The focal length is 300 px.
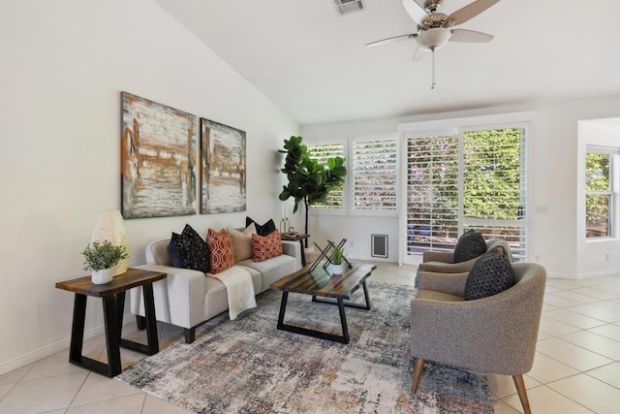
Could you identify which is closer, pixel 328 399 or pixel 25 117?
pixel 328 399

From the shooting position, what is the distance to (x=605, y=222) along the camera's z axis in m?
5.04

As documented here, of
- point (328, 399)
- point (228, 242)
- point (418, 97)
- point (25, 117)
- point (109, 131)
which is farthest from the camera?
point (418, 97)

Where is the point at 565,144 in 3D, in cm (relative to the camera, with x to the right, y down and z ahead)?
(384, -93, 457)

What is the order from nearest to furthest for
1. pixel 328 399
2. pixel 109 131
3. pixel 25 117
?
pixel 328 399, pixel 25 117, pixel 109 131

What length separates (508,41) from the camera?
339 centimetres

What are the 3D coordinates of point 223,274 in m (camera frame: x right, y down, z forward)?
(-0.89, 0.70, 3.13)

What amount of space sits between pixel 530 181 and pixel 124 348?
18.4ft

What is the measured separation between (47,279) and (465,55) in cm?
486

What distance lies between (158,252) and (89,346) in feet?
3.06

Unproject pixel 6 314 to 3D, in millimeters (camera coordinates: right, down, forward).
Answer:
(-2207, 782, 2207)

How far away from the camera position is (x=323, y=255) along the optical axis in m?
3.54

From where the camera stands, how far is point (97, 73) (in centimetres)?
274

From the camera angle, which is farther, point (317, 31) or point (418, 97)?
point (418, 97)

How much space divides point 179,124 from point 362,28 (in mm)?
2345

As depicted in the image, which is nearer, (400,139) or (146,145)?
(146,145)

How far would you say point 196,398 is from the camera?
6.33 feet

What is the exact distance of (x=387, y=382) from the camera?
2082 millimetres

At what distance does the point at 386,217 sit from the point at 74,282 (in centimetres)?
478

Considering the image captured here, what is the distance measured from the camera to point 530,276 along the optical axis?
5.73 ft

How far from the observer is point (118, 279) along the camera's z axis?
2.38m

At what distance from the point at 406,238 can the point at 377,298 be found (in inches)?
76.9

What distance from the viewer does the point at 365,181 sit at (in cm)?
593
